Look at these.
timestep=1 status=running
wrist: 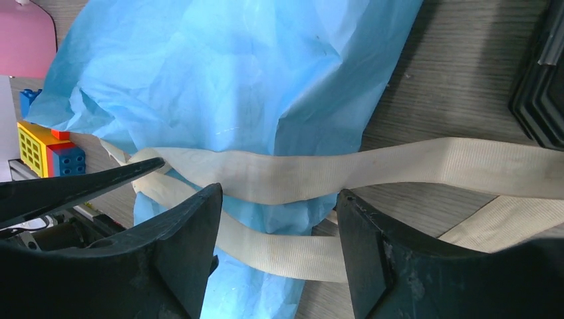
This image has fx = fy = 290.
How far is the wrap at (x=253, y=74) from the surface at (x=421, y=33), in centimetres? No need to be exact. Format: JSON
{"estimate_cm": 9}
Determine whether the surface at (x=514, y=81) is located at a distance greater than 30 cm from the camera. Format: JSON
{"estimate": false}
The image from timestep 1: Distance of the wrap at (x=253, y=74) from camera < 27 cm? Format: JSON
{"estimate": true}
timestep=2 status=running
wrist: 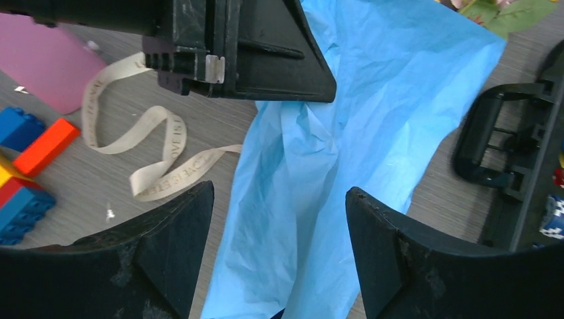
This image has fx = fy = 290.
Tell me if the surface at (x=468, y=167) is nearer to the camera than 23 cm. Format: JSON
{"estimate": false}
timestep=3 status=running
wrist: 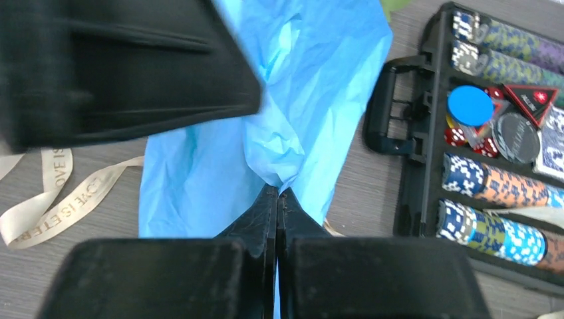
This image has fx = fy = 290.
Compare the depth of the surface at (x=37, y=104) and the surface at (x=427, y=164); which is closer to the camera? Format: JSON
{"estimate": "surface at (x=37, y=104)"}
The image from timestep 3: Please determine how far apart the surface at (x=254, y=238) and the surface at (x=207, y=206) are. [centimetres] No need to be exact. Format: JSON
{"estimate_cm": 20}
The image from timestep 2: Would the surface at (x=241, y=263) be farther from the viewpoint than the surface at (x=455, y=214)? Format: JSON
{"estimate": false}
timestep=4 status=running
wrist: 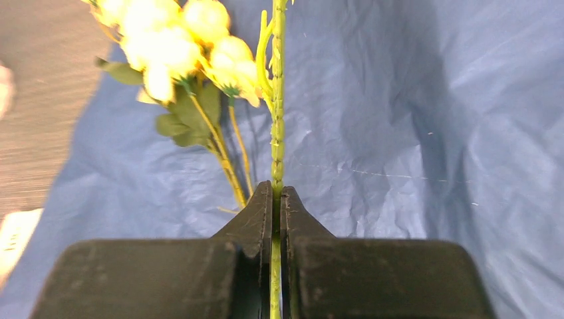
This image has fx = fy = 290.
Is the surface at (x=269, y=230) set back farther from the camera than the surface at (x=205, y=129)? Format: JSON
{"estimate": false}
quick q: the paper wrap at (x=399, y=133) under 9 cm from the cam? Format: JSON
{"estimate": false}
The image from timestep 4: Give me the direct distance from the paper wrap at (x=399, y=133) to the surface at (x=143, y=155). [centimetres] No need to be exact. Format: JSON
{"estimate_cm": 24}
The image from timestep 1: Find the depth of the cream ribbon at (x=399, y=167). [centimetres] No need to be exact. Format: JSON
{"estimate_cm": 15}
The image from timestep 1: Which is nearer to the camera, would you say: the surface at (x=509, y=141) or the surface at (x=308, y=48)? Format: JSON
{"estimate": "surface at (x=308, y=48)"}
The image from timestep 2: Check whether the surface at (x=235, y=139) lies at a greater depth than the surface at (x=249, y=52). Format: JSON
{"estimate": true}
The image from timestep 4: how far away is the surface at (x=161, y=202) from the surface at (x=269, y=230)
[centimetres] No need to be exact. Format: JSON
{"estimate_cm": 23}
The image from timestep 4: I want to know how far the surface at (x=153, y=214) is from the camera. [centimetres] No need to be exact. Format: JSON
{"estimate_cm": 29}
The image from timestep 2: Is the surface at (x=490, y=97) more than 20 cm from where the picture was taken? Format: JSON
{"estimate": true}
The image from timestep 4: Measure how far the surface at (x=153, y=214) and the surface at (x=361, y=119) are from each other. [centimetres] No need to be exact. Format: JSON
{"estimate_cm": 22}
